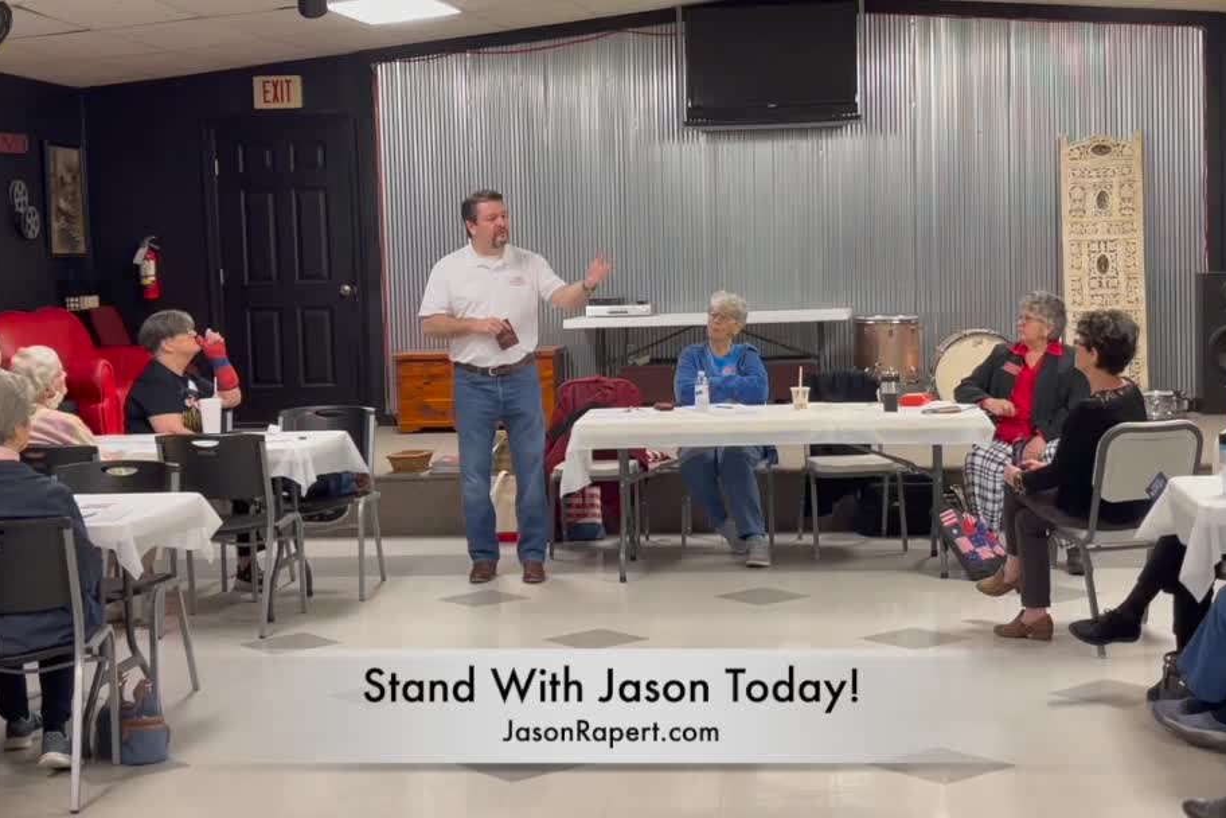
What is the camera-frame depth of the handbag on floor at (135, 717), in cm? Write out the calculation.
Edges: (143, 678), (143, 766)
Physical size across the view: about 22.9 cm
Size in the image = 766 - 678 = 88 px
Focal length: about 1690 px
Distance = focal length * physical size / size in the image = 1690 * 22.9 / 88 = 439.8 cm
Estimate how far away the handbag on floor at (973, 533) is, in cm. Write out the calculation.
Edges: (946, 489), (997, 572)
Physical size across the view: about 37.2 cm
Size in the image = sqrt((997 - 946)^2 + (572 - 489)^2) = 97 px
Distance = focal length * physical size / size in the image = 1690 * 37.2 / 97 = 648.1 cm
